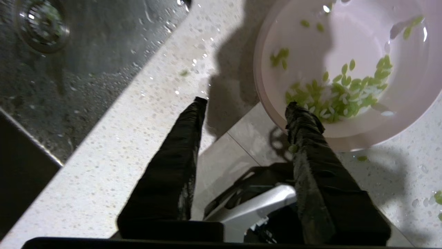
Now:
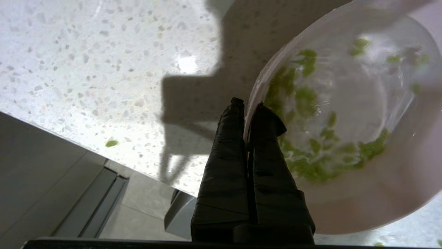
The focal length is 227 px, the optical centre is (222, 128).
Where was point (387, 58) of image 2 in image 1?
out of view
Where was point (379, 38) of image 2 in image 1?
out of view
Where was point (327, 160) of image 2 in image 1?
out of view
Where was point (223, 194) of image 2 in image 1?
on the gripper
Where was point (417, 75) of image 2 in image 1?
out of view
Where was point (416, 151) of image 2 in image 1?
out of view
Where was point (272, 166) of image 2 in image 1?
on the gripper
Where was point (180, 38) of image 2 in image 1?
out of view
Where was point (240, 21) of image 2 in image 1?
out of view
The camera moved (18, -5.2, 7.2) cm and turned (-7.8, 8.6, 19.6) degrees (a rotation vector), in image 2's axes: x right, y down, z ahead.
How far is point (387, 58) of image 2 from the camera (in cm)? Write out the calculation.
Match in image 1: out of view, so can't triangulate
Depth by eye: about 13.1 cm
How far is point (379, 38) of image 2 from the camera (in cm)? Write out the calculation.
Match in image 1: out of view, so can't triangulate
Depth by eye: about 12.4 cm
